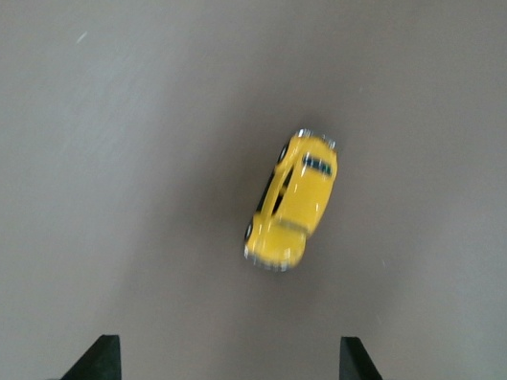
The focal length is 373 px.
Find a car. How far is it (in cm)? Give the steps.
Position in the image: (291, 199)
Endpoints: (264, 188), (322, 214)
Span in the image = sqrt((322 - 264)^2 + (214 - 188)^2) = 64 px
True span ≈ 4.9 cm
Distance from the camera = focal length * true span / span in the image = 373 * 4.9 / 64 = 28.6 cm
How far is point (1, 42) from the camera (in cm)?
24.3
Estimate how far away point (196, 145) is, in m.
0.28
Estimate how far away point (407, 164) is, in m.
0.33
